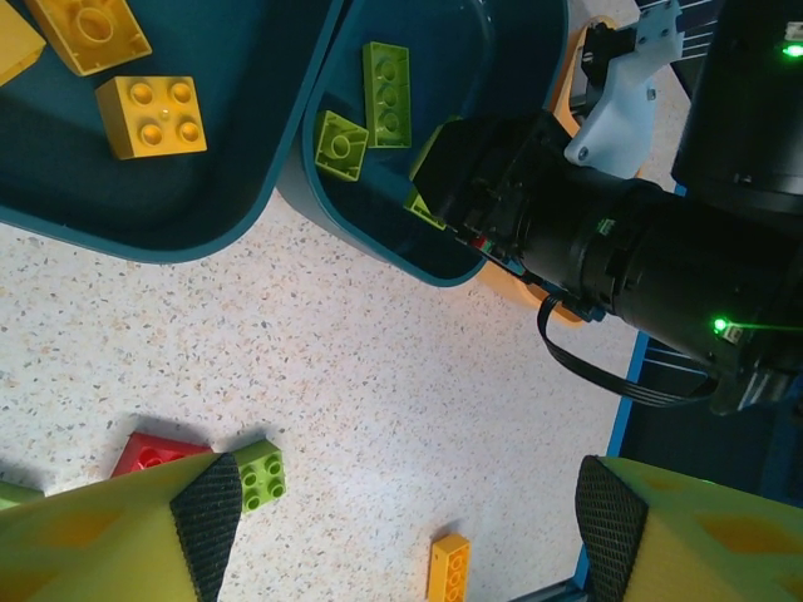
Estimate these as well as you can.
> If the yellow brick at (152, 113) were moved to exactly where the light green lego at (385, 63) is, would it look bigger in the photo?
no
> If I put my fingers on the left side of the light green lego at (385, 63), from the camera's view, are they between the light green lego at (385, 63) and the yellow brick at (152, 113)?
yes
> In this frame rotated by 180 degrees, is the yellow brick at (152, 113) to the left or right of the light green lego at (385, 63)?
right
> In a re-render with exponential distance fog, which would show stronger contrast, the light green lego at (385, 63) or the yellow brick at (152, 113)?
the yellow brick
